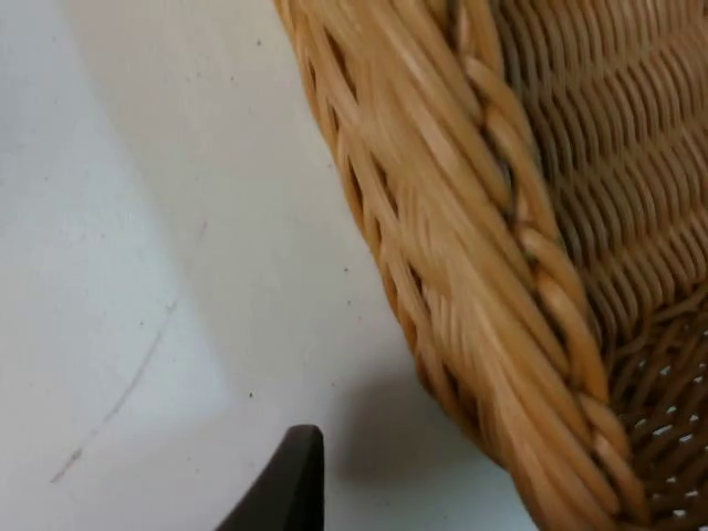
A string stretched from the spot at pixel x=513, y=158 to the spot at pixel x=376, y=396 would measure 77 mm.
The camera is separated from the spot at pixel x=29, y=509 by 120 mm.
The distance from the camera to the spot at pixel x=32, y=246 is 124 mm.
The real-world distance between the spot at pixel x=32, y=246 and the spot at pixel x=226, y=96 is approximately 51 mm.
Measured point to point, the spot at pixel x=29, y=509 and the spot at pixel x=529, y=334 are 91 mm apart.
